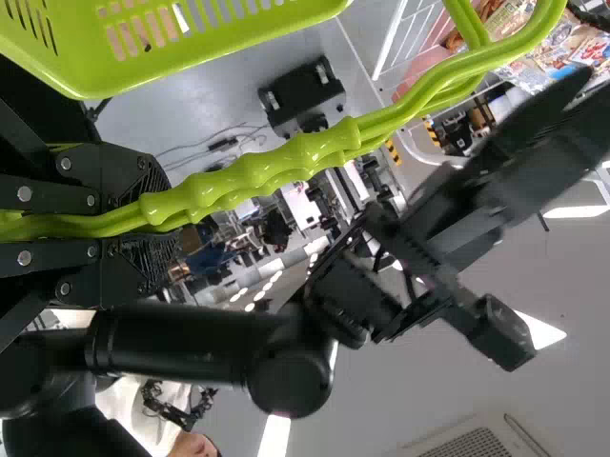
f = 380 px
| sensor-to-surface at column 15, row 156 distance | 0.13 m |
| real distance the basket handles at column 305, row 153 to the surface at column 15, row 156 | 0.11 m |
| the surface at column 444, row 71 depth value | 0.17 m |
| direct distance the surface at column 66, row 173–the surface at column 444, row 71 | 0.17 m |
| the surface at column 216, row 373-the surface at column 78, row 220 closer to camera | The surface at column 78, row 220 |
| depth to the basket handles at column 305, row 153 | 0.15 m |
